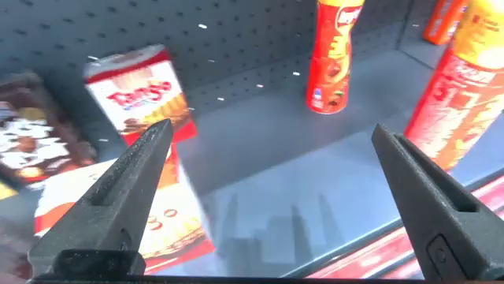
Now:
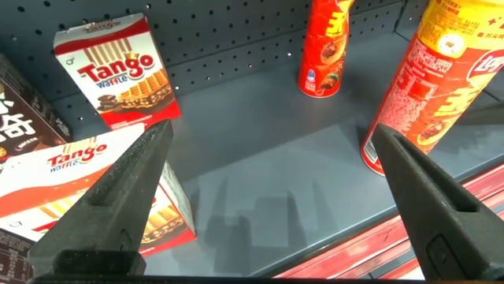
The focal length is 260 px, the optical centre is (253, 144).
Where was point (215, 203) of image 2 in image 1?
[231, 215]
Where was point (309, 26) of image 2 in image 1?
[314, 49]
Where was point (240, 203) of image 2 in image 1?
[254, 215]
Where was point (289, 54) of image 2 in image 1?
[297, 74]
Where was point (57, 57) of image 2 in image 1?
[89, 86]
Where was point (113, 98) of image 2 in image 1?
[137, 120]
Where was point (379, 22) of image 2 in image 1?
[380, 41]
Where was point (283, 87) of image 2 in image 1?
[292, 105]
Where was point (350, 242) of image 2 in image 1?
[361, 251]
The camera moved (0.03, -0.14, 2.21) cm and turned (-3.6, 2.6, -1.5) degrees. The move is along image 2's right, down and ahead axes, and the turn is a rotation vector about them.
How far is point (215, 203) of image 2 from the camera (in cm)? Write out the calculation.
Match in image 1: (231, 215)
Lens distortion: small
With the camera's turn undone = (231, 215) rotated by (3.6, -2.6, 1.5) degrees = (218, 197)
Disparity in y = 197 - 203 = -6 px, too small to triangulate
Estimated depth ≈ 30.0 cm
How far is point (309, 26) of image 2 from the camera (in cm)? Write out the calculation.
Match in image 1: (314, 49)
Lens distortion: small
With the camera's turn undone = (314, 49) rotated by (3.6, -2.6, 1.5) degrees = (306, 33)
Disparity in y = 33 - 26 = 7 px, too small to triangulate
Estimated depth ≈ 32.3 cm
